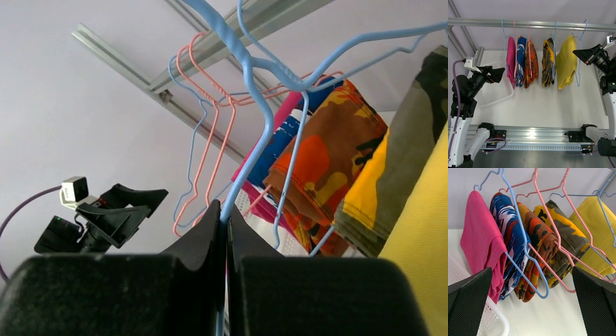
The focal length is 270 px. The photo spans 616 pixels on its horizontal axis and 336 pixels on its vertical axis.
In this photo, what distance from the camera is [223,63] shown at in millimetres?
934

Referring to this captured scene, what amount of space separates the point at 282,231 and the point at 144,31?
0.72 m

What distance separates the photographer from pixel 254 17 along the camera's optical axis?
22.0cm

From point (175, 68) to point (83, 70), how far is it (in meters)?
0.47

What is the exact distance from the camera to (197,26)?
87.0 centimetres

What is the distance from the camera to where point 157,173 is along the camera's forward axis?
2.959 ft

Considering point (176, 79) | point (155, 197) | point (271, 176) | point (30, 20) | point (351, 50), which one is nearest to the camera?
point (271, 176)

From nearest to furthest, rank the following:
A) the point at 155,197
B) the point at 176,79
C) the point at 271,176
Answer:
the point at 271,176, the point at 176,79, the point at 155,197

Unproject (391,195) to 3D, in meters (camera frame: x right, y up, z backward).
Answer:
(0.175, -0.027, -0.290)

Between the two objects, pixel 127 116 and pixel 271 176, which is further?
pixel 127 116

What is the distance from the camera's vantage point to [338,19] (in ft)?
1.91

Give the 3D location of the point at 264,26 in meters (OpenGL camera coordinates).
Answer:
(0.031, 0.117, -0.222)

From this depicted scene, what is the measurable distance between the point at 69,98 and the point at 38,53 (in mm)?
130

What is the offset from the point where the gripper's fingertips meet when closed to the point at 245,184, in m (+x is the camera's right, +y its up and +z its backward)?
(0.039, -0.012, -0.400)

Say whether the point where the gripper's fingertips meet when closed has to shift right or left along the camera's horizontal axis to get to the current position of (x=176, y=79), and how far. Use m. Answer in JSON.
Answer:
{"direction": "left", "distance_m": 0.088}

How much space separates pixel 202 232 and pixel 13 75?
33.99 inches

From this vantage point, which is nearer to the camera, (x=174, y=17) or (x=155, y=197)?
(x=155, y=197)

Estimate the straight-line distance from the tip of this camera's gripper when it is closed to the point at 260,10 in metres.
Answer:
0.16

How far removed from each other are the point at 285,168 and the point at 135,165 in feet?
1.97

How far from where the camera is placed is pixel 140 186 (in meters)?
0.88

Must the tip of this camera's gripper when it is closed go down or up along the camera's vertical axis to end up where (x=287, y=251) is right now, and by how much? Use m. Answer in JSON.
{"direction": "down", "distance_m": 0.194}

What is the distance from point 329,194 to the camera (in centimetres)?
42.1

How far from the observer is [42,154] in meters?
0.76

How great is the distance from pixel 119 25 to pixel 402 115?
0.79 meters

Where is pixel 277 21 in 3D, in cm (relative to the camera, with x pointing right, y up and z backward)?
(3.9, 11.5, -21.1)

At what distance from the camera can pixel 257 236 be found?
0.09 meters

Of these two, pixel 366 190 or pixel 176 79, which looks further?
pixel 176 79
